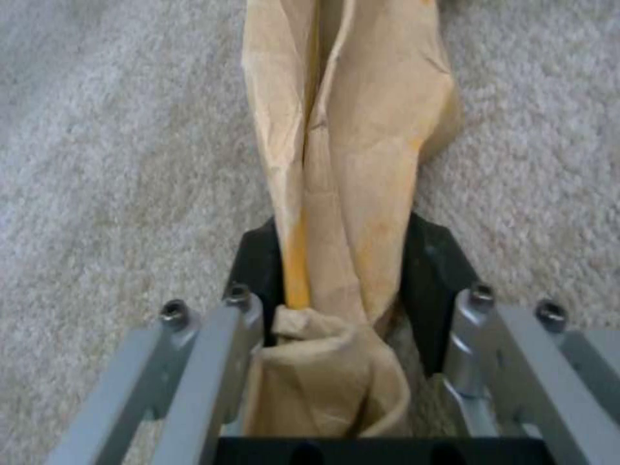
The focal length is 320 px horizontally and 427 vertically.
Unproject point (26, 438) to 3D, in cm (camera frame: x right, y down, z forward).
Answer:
(-12.3, 6.6, 13.5)

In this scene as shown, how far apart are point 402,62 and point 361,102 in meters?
0.02

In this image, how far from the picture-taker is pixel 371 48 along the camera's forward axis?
0.13 m

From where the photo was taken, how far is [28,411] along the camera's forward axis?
13.9cm

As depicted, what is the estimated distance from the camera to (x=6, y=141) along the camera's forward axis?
0.636 ft

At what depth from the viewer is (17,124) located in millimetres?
196

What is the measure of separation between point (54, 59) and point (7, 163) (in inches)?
2.38

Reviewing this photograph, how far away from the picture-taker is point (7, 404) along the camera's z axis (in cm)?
14.0

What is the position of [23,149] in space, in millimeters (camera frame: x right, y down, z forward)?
(-178, -40, 193)

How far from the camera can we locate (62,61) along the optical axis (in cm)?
20.8

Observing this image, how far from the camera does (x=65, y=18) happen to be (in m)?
0.23

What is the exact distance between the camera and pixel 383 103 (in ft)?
0.41

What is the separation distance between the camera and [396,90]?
127 millimetres

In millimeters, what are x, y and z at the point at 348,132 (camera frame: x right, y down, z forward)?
(15, -30, 122)
